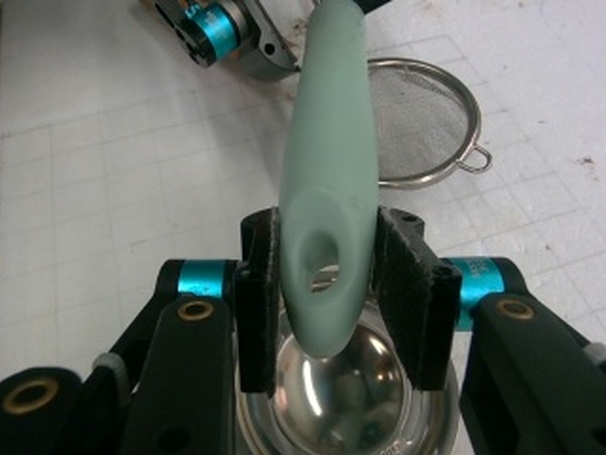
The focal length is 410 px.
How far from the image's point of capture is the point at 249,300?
6.9 cm

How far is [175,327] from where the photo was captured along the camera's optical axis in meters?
0.06

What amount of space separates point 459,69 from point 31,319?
0.23 meters

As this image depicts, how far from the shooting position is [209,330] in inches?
2.43

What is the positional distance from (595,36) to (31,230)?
0.30 metres

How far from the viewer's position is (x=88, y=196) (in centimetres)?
17.8

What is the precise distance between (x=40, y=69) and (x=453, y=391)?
25.0 cm

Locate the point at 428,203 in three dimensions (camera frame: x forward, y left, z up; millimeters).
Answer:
(177, -53, 10)

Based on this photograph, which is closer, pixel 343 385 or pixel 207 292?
pixel 207 292

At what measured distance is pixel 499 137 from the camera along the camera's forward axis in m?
0.20

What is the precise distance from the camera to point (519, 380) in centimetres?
5.5

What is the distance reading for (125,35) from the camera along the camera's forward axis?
23.1cm

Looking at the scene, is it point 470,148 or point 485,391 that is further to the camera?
point 470,148

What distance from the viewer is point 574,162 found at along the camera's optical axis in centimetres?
18.8

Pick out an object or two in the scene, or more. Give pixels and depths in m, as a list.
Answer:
- steel bowl (349, 399): 0.129 m

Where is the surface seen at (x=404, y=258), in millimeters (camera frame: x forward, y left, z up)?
(78, -19, -6)

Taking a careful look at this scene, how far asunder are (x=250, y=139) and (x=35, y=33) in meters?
0.15

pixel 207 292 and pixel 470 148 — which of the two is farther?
pixel 470 148
